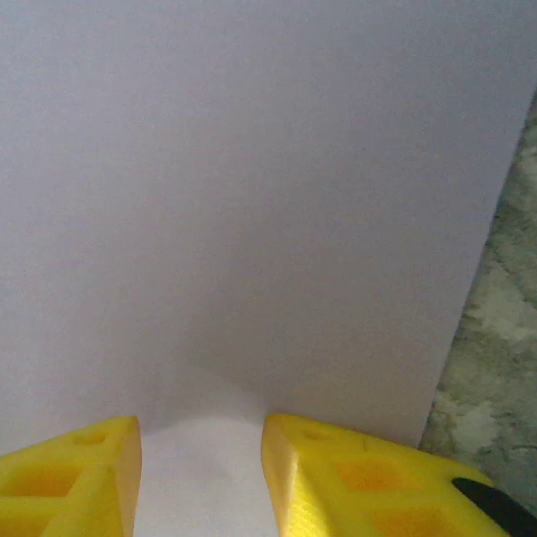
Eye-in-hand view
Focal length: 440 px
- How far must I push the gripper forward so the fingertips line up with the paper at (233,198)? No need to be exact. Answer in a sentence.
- The approach depth from the fingertips to the paper at (233,198) is about 0.01 metres.
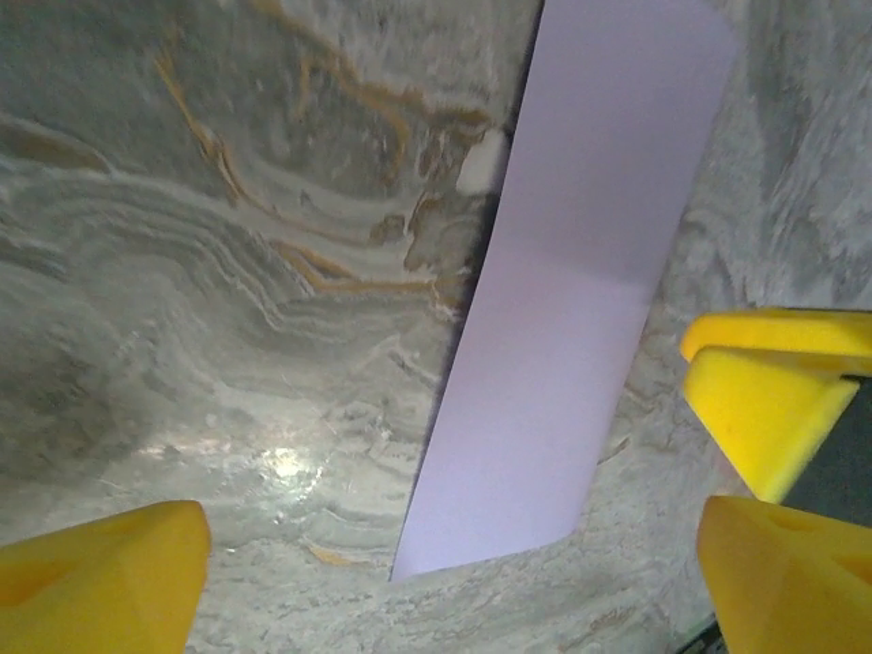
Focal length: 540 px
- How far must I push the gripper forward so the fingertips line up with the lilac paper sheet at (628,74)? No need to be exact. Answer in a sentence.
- The approach depth from the fingertips to the lilac paper sheet at (628,74) is about 0.11 metres.
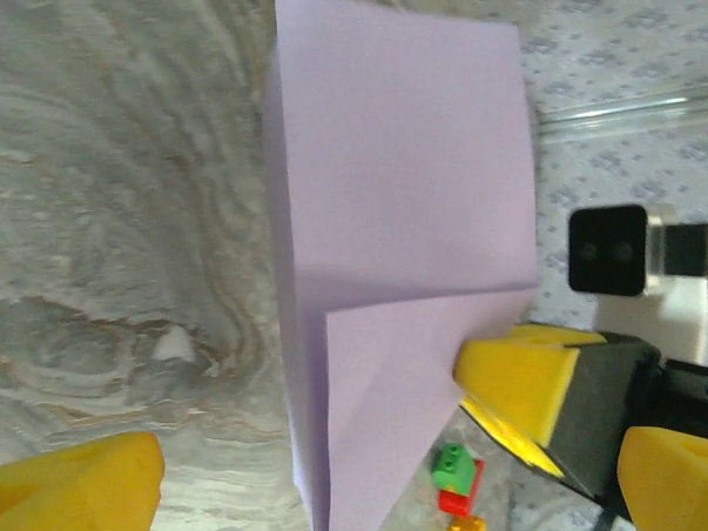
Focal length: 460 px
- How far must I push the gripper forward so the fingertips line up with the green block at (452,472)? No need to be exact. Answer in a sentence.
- The approach depth from the fingertips to the green block at (452,472) is about 0.26 metres.
